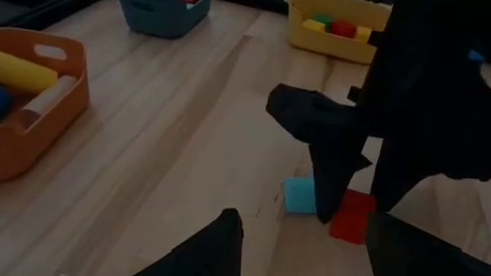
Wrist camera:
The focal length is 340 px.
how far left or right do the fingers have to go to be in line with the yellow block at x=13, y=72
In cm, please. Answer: Left: 25.9 cm.
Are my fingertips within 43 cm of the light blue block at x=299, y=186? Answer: Yes.
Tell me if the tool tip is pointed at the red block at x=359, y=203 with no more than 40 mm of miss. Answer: No.
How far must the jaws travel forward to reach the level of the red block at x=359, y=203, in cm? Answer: Approx. 14.3 cm.
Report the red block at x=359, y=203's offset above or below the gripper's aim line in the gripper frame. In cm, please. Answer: Down: 6.0 cm.
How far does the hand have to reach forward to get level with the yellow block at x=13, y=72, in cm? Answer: Approx. 22.7 cm.
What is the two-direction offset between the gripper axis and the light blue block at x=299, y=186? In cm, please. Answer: Right: 0.8 cm, down: 5.8 cm.
